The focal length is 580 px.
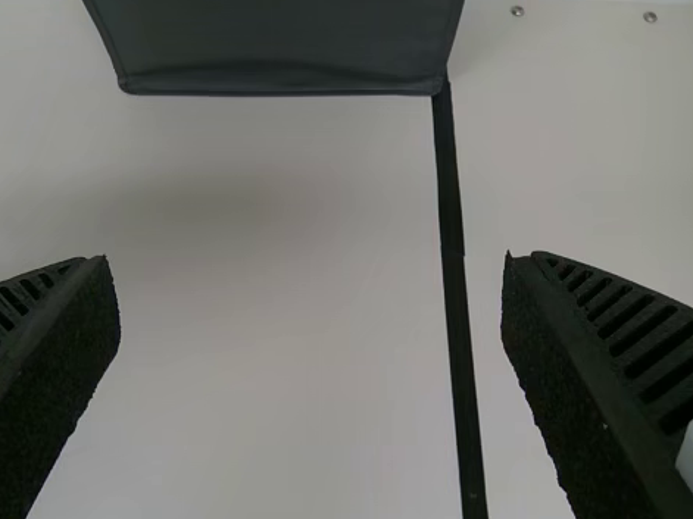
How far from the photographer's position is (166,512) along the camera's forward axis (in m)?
0.39

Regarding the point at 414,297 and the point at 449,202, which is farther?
the point at 449,202

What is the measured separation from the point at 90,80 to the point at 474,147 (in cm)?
35.8

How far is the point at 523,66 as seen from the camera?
55.1 cm

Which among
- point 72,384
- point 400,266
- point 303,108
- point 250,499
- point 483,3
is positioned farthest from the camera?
point 483,3

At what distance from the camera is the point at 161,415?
417 millimetres

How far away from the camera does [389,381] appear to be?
0.43 meters

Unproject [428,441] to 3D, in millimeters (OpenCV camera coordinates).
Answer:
(59, 130, 417)

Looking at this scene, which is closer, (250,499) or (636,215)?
(250,499)

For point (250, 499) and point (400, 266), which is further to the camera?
point (400, 266)

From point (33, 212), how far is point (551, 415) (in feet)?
1.59

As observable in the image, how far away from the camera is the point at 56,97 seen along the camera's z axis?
1.704 feet

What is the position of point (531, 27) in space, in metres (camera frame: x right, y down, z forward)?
(0.188, -0.235, 0.571)

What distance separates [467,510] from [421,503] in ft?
0.10

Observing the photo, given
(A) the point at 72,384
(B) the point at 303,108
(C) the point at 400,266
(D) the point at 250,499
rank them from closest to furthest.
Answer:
(A) the point at 72,384 < (D) the point at 250,499 < (C) the point at 400,266 < (B) the point at 303,108

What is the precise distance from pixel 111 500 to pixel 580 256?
0.40m

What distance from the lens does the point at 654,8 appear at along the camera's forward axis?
58.8 cm

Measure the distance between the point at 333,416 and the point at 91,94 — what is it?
0.36 meters

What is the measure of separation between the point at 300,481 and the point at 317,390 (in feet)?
0.20

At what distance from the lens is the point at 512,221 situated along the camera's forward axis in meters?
0.49

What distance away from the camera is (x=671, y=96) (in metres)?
0.55

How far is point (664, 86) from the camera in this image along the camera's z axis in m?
0.55

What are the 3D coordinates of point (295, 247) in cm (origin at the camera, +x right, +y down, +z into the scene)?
(-4.2, -1.0, 47.0)
